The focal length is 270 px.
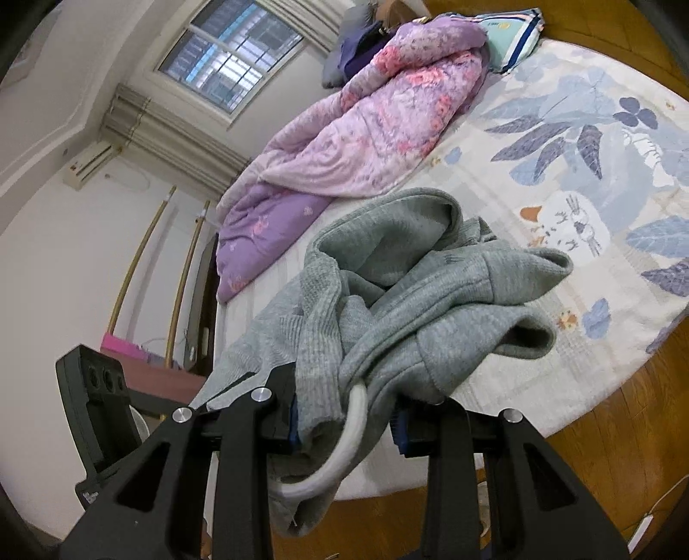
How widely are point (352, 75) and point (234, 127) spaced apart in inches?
69.03

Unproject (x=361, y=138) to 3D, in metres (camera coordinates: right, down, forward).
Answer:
(0.058, -0.490, 0.821)

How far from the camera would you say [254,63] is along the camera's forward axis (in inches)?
89.25

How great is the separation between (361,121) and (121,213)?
2.651 meters

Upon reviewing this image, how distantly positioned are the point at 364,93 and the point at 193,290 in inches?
90.88

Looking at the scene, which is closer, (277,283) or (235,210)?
(277,283)

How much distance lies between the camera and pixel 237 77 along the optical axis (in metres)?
2.369

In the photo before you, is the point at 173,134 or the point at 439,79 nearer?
the point at 439,79

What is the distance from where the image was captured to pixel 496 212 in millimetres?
499

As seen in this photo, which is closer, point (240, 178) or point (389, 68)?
point (389, 68)

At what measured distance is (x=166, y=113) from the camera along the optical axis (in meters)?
2.152

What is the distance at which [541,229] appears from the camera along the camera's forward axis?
0.411m

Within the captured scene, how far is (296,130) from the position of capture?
1224mm

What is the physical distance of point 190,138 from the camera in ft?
8.183

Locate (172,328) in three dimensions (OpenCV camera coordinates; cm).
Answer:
(-121.7, 33.9, 156.5)

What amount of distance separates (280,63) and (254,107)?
25.49 inches

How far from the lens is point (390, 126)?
740mm
